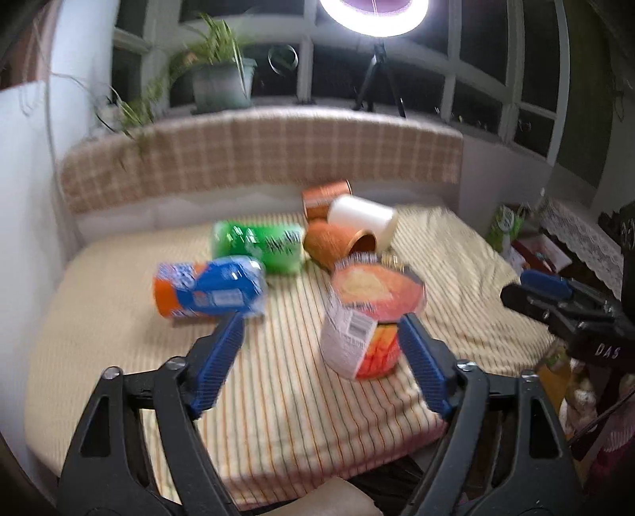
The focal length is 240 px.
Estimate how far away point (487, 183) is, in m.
0.607
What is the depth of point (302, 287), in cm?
31.7
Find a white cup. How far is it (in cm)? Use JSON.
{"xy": [363, 220], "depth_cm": 35.3}
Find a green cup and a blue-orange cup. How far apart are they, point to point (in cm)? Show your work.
Green cup: pixel (258, 246), depth ≈ 30.2 cm
Blue-orange cup: pixel (206, 290), depth ≈ 22.8 cm
Offset in the image plane ≈ 5.9 cm
Depth offset = 30.2 − 22.8 = 7.4 cm
Total distance = √(offset in the image plane² + depth offset²) = √(5.9² + 7.4²) = 9.5 cm
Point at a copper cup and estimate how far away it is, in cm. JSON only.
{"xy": [337, 242], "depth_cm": 30.2}
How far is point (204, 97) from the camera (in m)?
0.398
